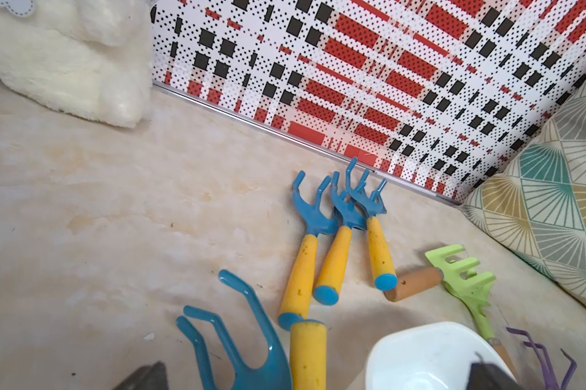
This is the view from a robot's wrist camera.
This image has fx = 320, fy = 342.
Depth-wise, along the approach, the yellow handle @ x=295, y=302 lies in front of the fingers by 15 cm.
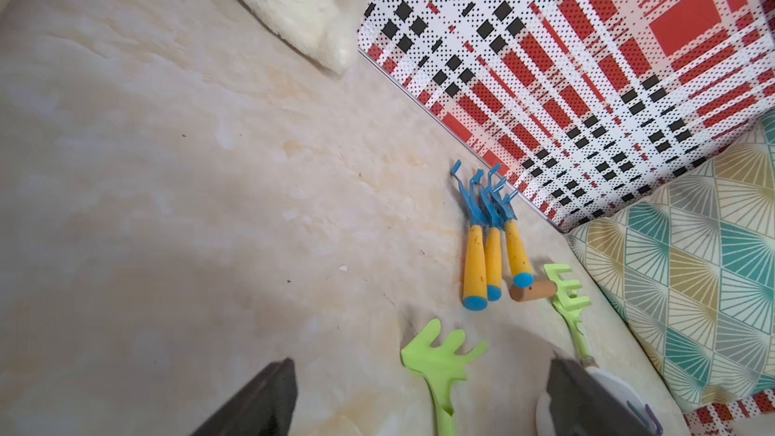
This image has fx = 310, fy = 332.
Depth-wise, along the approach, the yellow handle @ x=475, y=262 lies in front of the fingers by 22 cm.
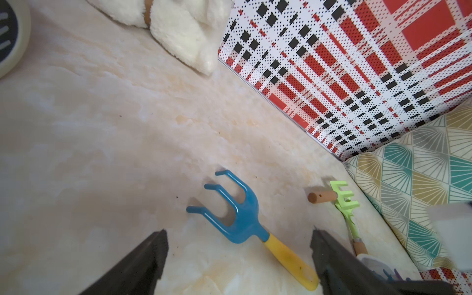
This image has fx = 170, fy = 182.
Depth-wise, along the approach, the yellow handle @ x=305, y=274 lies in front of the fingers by 7 cm.
